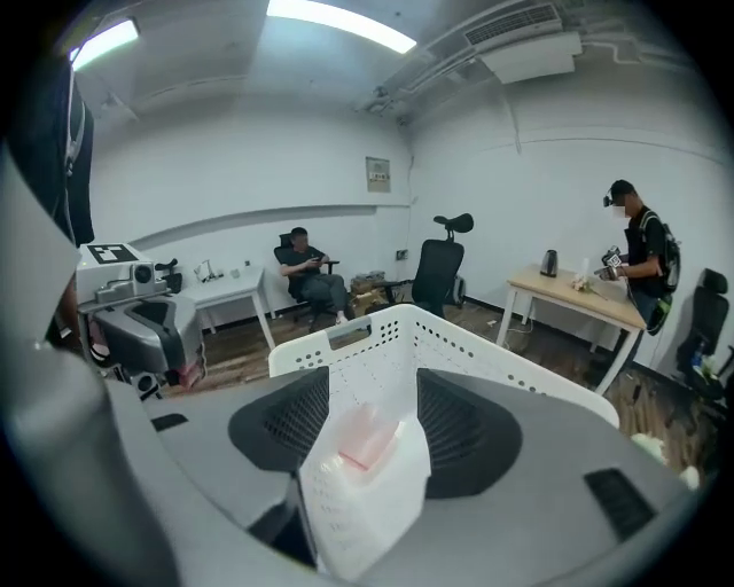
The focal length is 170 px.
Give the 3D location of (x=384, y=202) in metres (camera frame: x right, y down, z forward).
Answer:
(0.255, -1.434, 2.710)

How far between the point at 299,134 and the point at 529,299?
3.578m

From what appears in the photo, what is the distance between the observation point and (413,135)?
2.435 metres

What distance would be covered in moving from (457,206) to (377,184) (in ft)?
4.197

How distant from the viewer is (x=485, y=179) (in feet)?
5.758

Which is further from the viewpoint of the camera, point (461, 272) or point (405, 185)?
point (405, 185)

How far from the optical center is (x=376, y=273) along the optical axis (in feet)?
9.356

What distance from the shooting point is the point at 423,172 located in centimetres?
252.8

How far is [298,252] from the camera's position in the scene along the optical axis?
2.035m

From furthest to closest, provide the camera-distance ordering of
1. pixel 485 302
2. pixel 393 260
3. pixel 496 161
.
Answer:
1. pixel 393 260
2. pixel 485 302
3. pixel 496 161

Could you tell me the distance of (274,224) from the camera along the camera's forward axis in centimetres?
207.7

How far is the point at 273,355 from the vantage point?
20.9cm

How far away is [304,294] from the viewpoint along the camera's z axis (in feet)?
6.035

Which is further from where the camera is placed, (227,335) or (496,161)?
(227,335)

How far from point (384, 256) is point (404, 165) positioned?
1677mm

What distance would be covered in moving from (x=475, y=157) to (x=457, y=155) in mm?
305

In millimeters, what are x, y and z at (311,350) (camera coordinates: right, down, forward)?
(-88, 94, 250)

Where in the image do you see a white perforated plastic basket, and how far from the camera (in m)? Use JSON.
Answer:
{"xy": [482, 350], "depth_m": 0.210}

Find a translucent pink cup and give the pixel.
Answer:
(364, 441)
